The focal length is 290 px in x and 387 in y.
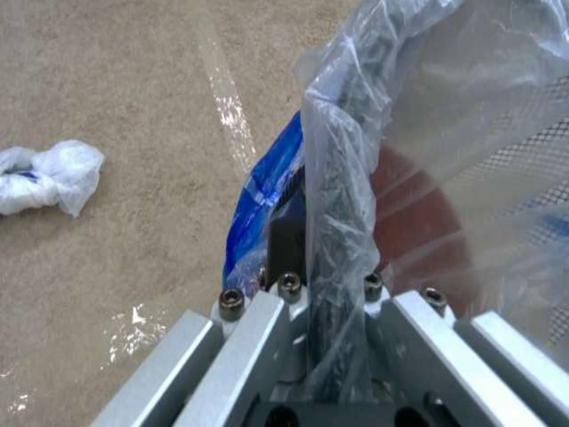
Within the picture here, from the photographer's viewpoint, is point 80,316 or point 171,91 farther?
point 171,91

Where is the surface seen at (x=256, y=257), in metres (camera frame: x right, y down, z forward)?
(-0.013, 0.015, 0.129)

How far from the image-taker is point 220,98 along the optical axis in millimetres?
494

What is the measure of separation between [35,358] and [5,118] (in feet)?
0.896

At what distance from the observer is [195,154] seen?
449mm

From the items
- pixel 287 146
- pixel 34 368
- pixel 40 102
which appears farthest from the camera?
pixel 40 102

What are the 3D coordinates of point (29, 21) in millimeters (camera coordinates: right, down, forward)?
(-428, -238, 480)

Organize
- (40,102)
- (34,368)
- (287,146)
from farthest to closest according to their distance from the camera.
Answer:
1. (40,102)
2. (34,368)
3. (287,146)

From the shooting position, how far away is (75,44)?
481 mm

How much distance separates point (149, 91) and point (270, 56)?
221 mm

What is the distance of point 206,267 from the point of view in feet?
1.293

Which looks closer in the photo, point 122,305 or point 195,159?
point 122,305

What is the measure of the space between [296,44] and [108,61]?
334 mm

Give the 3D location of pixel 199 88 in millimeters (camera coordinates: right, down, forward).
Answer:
(-147, -158, 493)

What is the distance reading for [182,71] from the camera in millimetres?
499

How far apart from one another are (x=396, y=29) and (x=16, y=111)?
541 millimetres

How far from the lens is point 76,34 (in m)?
0.487

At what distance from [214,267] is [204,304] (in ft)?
0.129

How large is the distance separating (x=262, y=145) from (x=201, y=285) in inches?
7.66

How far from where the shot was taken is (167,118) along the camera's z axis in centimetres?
46.2

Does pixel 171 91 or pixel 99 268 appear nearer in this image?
pixel 99 268

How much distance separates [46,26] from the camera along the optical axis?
483mm

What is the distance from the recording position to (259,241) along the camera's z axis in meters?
0.131
